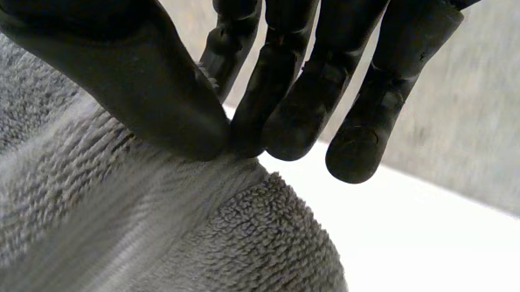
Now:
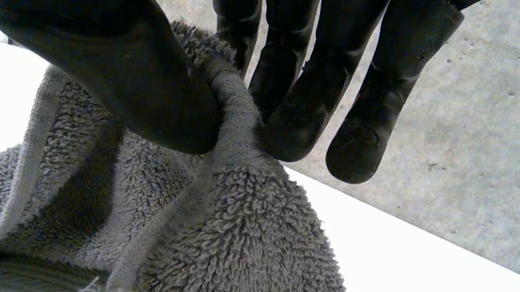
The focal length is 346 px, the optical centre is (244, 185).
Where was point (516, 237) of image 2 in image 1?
out of view
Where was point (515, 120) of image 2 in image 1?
out of view
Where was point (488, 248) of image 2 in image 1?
out of view
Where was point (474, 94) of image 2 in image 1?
out of view
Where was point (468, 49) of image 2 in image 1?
out of view
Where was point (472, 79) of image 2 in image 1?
out of view
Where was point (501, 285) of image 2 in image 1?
out of view
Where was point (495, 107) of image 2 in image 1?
out of view
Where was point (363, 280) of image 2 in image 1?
out of view
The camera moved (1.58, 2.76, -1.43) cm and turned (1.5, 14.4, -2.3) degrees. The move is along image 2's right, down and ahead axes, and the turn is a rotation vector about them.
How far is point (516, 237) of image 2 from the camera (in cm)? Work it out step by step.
Same point in image 1: out of view, so can't triangulate
Depth by eye ≈ 54.3 cm
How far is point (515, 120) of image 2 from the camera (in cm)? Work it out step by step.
Same point in image 1: out of view, so can't triangulate
Depth by eye ≈ 50.5 cm
